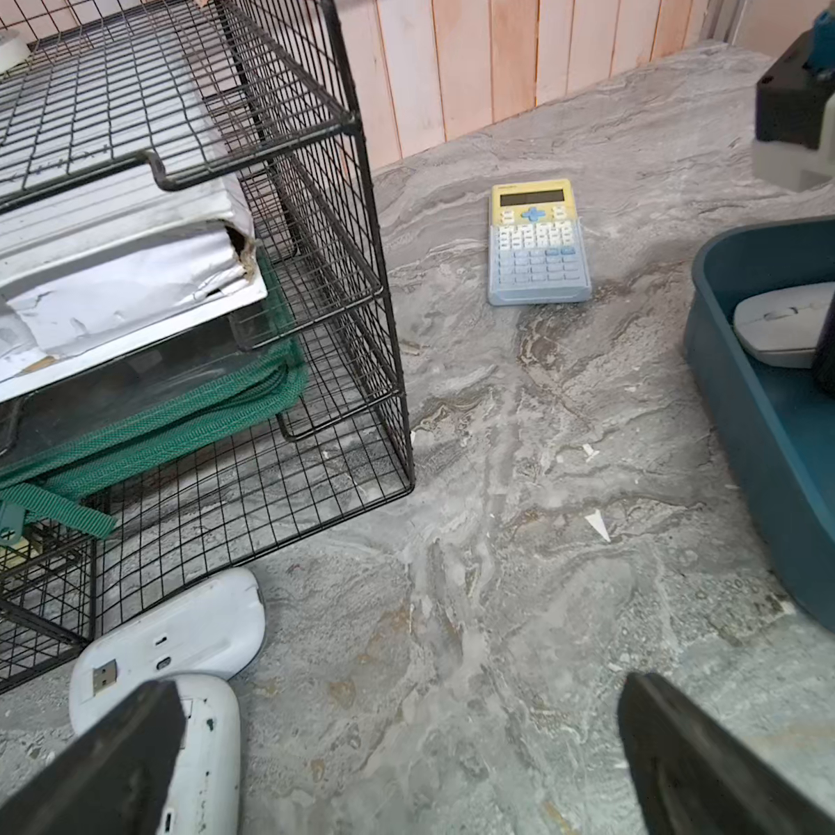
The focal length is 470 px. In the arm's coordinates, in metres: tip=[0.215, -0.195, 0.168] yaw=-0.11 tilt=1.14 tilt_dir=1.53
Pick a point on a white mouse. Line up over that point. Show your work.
White mouse: at (776, 325)
Where the gripper would land: (453, 763)
Gap right in the image ≈ 0.230 m
Gap up in the image ≈ 0.220 m
Image right, in the arm's axes = (cos(yaw), sin(yaw)) = (cos(-0.11), sin(-0.11)) = (0.994, -0.110)
Image up, in the arm's axes = (-sin(yaw), cos(yaw)) = (0.110, 0.994)
Move = gap right × image right + gap up × image up = 0.230 × (0.994, -0.110) + 0.220 × (0.110, 0.994) = (0.253, 0.193) m
Target = tip + move = (0.215, -0.195) + (0.253, 0.193) = (0.468, -0.002) m
Distance to move = √(0.253² + 0.193²) = 0.318 m
Already lined up (within 0.02 m)? 0.318 ≥ 0.02, so no
